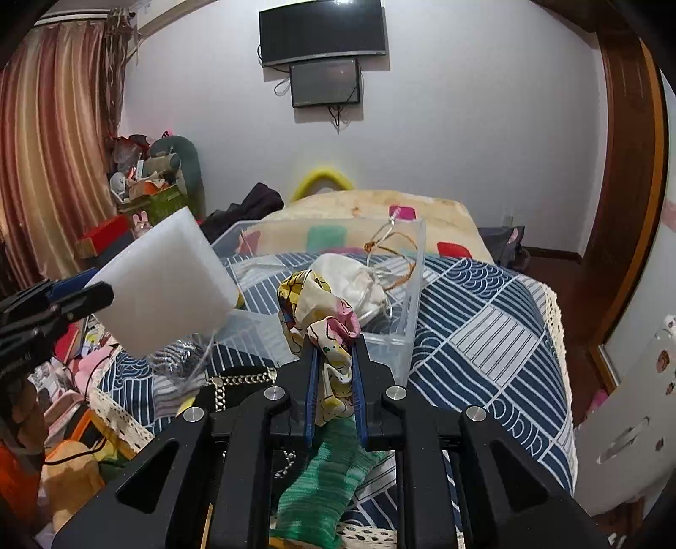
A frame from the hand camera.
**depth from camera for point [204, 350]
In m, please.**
Roughly 0.245m

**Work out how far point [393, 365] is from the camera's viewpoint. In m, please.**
Roughly 0.180m

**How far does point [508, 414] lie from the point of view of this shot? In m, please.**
Roughly 0.157m

